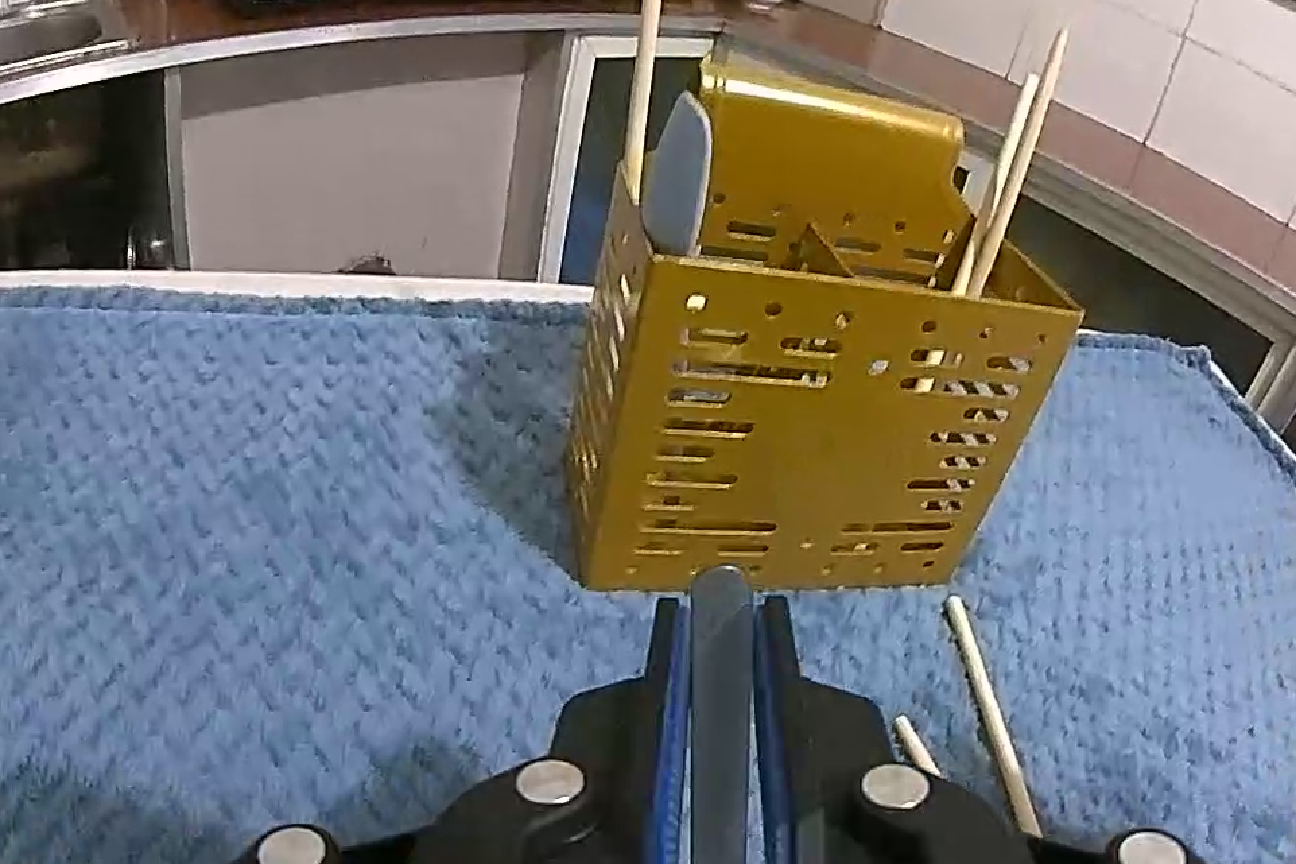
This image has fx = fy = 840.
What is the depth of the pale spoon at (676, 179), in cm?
22.8
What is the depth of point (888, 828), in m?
0.071
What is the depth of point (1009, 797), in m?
0.250
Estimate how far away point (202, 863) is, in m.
0.170
